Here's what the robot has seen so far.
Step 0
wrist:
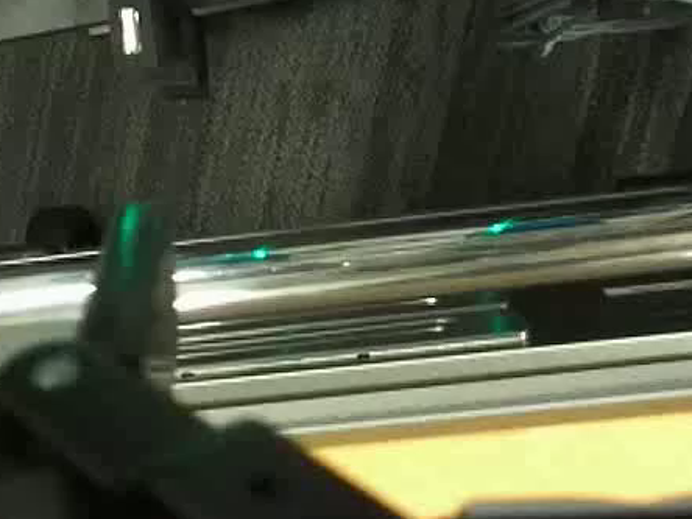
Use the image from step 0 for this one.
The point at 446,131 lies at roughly 1195 mm from the camera.
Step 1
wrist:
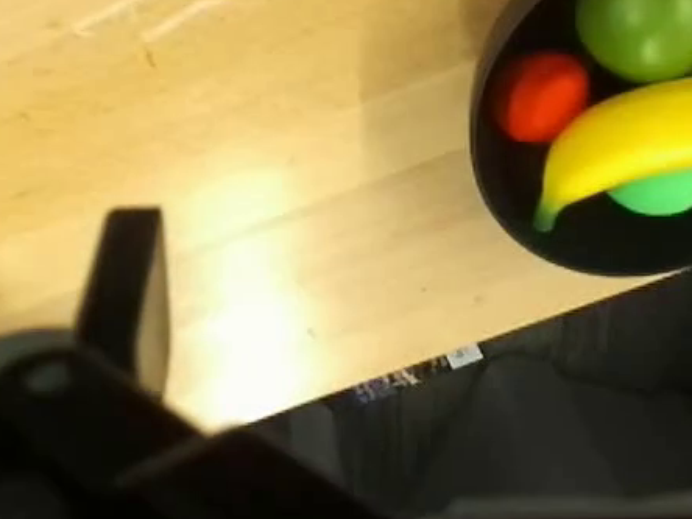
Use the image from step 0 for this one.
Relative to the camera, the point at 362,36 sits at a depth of 1188 mm.
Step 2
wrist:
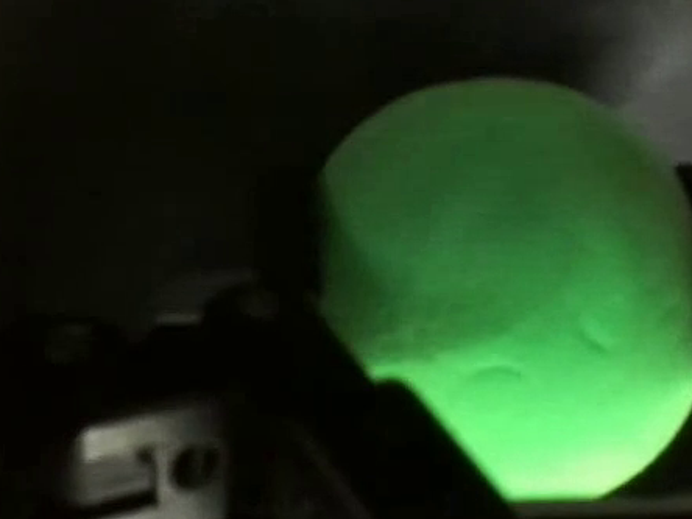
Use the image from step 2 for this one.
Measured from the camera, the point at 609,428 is 137 mm away.
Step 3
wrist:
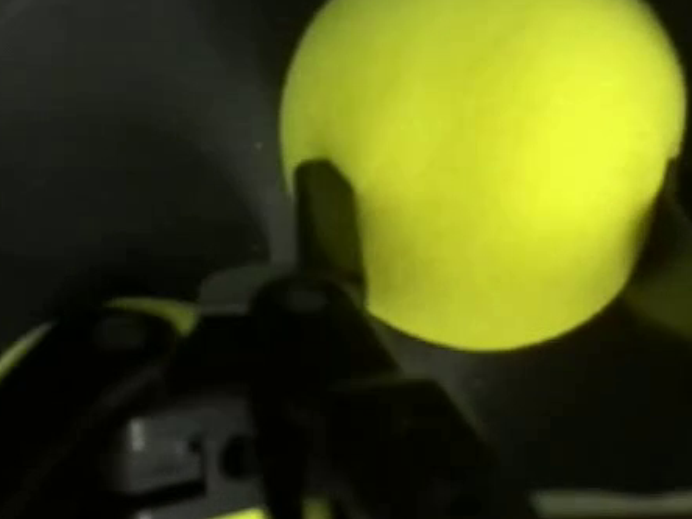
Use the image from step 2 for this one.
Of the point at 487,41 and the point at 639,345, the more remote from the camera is the point at 487,41.
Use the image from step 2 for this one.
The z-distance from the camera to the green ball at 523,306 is 134 mm.
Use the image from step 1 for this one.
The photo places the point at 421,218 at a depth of 569 mm.
